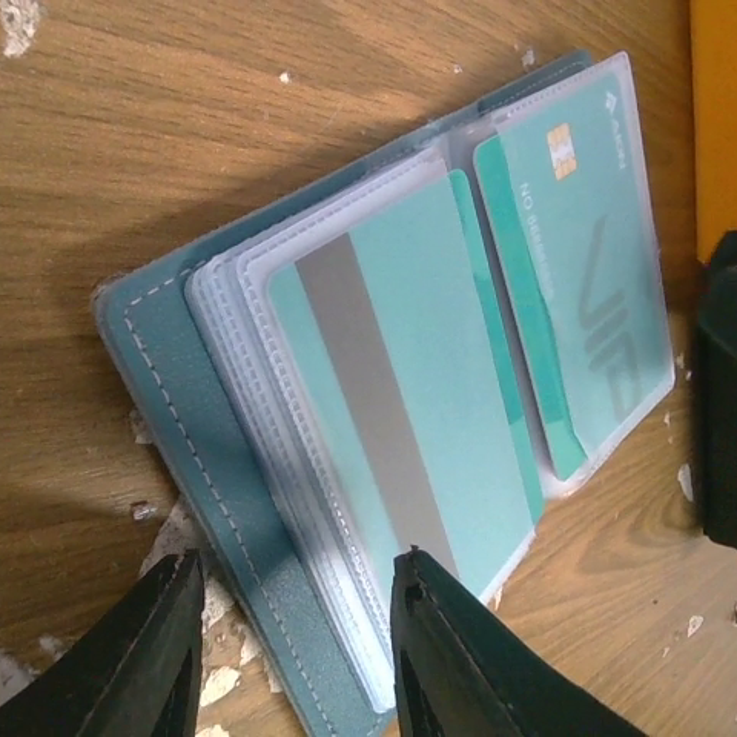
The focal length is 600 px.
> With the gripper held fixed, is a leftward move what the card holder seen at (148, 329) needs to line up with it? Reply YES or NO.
NO
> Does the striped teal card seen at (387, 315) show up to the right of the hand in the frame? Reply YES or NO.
YES
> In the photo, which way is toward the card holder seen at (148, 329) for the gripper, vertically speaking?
up
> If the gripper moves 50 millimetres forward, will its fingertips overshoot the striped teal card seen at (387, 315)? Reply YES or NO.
YES
